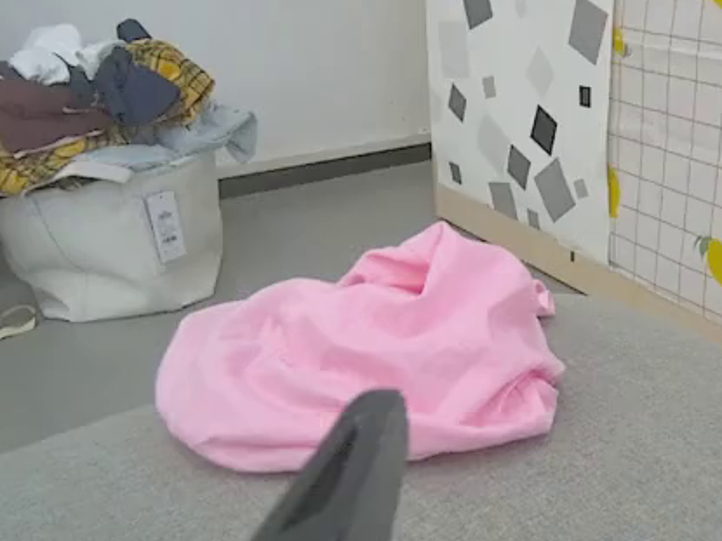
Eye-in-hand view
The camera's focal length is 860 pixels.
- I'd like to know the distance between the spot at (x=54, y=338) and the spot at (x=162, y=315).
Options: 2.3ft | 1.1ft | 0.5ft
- 0.5ft
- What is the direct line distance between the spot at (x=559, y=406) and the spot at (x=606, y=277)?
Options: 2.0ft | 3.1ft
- 3.1ft
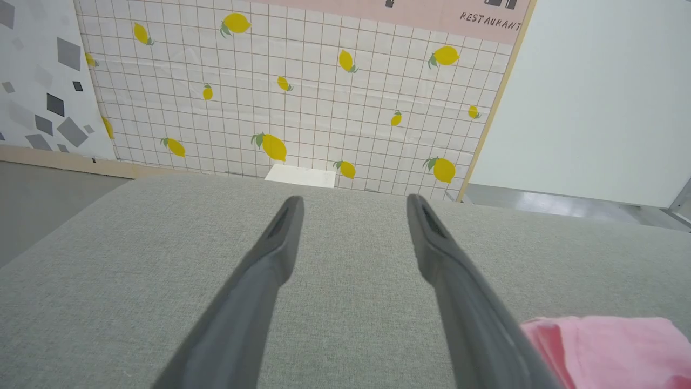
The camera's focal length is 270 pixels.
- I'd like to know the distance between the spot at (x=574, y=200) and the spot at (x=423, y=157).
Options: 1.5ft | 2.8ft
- 2.8ft
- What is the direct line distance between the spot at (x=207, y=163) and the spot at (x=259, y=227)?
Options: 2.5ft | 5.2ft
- 2.5ft
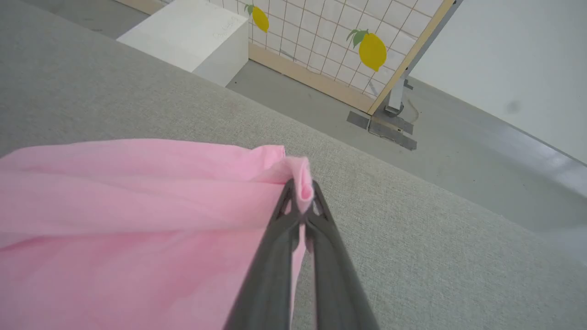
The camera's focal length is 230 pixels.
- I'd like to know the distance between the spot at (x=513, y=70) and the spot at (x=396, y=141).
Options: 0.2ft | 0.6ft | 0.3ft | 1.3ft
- 1.3ft
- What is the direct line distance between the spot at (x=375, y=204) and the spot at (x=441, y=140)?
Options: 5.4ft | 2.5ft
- 2.5ft
